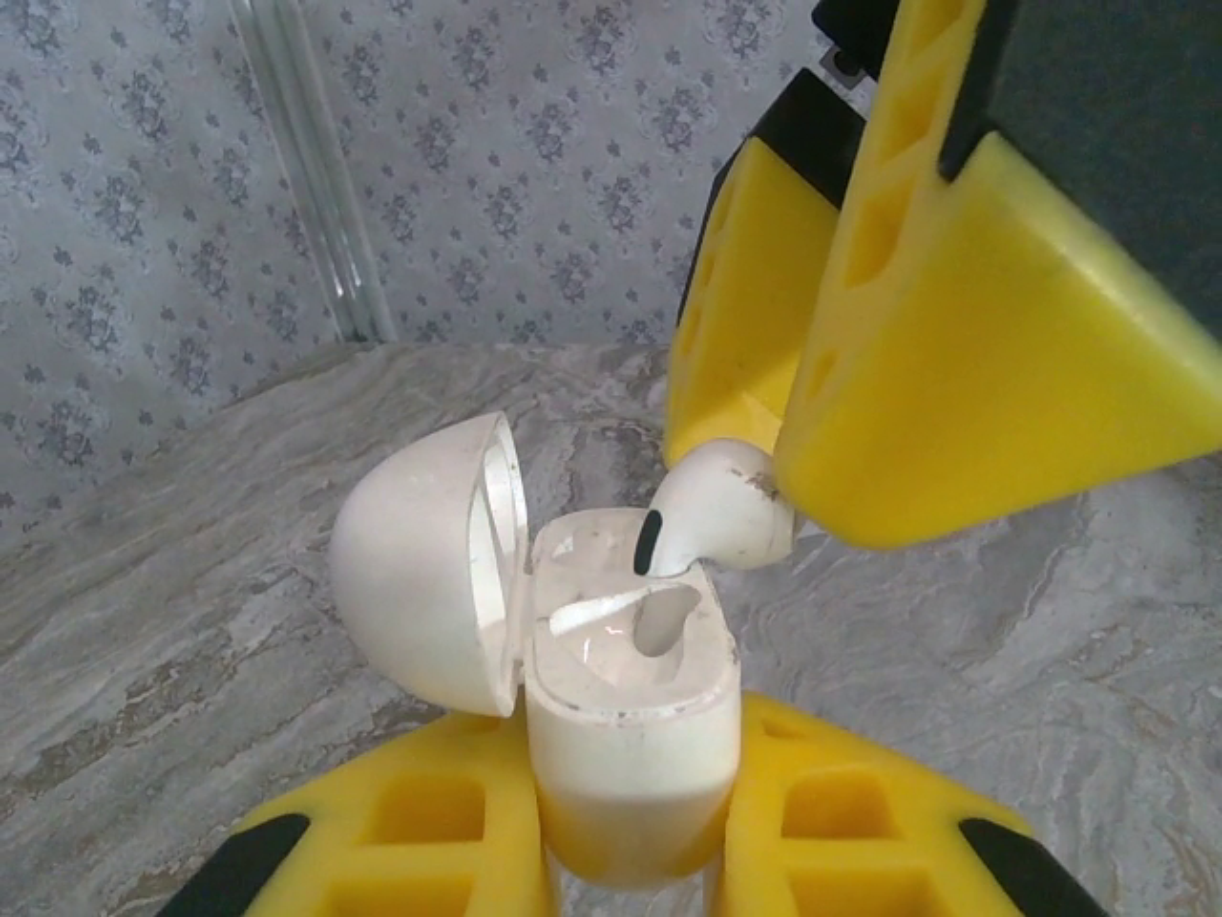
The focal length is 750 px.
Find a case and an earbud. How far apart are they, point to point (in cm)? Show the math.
Case: pixel (632, 709), depth ≈ 5.8 cm
Earbud: pixel (713, 526), depth ≈ 7.3 cm
Difference in the image plane ≈ 1.5 cm
Depth difference = 7.3 − 5.8 = 1.5 cm
Straight-line distance = √(difference in the image plane² + depth difference²) = √(1.5² + 1.5²) = 2.1 cm
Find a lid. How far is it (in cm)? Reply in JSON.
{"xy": [424, 566], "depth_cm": 5.9}
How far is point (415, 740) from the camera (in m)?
0.07
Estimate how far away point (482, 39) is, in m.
0.62
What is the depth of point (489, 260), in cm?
72.2
